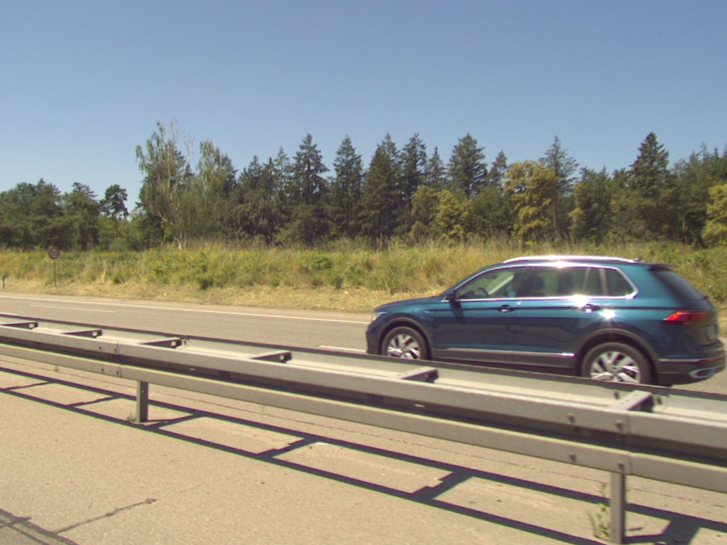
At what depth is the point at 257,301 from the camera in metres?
30.9

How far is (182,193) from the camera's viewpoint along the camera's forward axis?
72184 mm

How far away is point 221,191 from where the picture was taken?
67.5 m

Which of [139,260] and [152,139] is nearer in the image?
[139,260]

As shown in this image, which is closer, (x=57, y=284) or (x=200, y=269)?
(x=200, y=269)

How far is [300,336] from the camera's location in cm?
1566

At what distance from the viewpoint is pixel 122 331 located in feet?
50.2

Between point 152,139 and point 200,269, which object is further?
point 152,139

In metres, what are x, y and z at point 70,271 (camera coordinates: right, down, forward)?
(-19.14, -0.02, 42.50)

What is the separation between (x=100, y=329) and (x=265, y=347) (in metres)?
5.41

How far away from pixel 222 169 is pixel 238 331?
56.3 meters

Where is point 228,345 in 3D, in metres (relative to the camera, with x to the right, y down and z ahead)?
(-2.59, 1.36, 12.84)

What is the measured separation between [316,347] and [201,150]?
60207 mm

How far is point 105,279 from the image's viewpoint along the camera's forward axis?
40.1m

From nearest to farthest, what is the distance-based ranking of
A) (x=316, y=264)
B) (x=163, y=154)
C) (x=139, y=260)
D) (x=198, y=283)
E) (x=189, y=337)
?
1. (x=189, y=337)
2. (x=316, y=264)
3. (x=198, y=283)
4. (x=139, y=260)
5. (x=163, y=154)

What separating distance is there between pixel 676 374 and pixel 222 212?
65857 mm

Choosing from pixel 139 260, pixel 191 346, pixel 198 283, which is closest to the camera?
pixel 191 346

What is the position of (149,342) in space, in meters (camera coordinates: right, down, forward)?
(-4.30, 1.36, 13.29)

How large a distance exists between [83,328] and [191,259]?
21.9 m

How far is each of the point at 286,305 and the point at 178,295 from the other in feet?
26.5

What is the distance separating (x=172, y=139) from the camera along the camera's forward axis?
222 ft

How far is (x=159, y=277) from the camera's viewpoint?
123 feet

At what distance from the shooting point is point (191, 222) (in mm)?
66953
